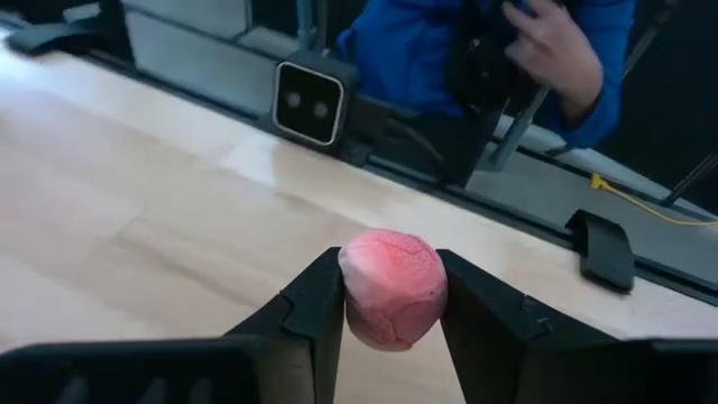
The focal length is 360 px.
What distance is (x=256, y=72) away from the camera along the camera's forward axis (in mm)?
2074

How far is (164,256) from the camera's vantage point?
0.161 m

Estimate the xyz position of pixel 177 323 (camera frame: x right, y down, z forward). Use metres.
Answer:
(-0.071, 0.046, 0.140)

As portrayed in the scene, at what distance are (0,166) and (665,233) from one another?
6.845 feet

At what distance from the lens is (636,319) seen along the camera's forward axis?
181 millimetres

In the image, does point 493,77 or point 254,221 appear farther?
point 493,77

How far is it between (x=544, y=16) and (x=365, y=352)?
1.519 feet

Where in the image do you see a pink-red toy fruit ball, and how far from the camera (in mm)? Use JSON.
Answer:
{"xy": [392, 287], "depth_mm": 85}

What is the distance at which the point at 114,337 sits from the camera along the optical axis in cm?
13.2

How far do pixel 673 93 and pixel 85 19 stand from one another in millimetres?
2098

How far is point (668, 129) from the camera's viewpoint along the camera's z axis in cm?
167.5

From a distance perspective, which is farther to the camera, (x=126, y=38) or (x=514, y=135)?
(x=514, y=135)

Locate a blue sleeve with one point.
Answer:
(421,40)

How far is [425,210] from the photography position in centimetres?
21.4

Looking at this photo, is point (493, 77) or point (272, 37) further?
point (272, 37)

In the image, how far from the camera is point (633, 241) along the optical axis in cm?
151.4

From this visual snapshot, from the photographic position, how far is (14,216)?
0.162 m

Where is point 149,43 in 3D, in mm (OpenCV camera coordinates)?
(-1238, -946, 2098)

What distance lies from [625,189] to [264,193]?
211.6 cm
